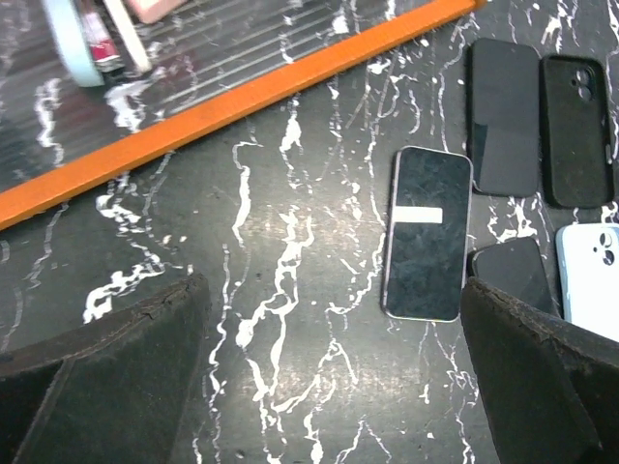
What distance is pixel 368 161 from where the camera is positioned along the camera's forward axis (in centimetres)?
35.5

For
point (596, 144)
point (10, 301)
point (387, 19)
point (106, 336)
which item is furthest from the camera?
point (596, 144)

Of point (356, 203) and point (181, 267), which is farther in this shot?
point (356, 203)

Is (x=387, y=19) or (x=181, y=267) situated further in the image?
(x=387, y=19)

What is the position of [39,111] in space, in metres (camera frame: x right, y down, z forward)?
(-0.192, -0.086, 0.310)

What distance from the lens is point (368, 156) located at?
0.355 metres

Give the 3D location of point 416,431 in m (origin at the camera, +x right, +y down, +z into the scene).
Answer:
(0.090, 0.167, 0.341)

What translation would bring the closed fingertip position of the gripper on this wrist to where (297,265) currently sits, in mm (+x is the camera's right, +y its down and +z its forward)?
(-18, 8, 187)

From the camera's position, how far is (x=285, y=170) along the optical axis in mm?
342

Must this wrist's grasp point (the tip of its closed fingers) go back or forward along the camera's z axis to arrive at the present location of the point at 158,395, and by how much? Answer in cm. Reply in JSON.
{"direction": "back", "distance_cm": 3.8}

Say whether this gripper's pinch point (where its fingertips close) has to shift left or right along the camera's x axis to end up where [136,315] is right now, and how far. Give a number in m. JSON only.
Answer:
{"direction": "left", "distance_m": 0.051}

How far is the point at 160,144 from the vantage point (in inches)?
11.91

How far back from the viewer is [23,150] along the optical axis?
12.07 inches

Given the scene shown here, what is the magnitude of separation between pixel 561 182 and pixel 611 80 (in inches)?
5.32

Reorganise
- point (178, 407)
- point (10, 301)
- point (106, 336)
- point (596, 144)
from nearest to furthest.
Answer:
point (106, 336) → point (178, 407) → point (10, 301) → point (596, 144)

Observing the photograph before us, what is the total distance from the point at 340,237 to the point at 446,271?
0.095m

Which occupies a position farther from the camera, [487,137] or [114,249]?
[487,137]

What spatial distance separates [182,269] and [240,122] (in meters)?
0.124

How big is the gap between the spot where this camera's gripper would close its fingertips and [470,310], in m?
0.047

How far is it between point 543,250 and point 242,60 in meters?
0.318

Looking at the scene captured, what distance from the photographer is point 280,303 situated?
0.331m

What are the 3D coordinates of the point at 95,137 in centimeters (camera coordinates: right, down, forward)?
(-15.5, -6.9, 31.6)

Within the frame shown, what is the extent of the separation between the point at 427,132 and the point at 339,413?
0.250 meters

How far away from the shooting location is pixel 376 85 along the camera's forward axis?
36.3 cm

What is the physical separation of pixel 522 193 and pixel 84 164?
359 millimetres

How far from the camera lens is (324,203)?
345mm

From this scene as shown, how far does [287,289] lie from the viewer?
1.094 ft
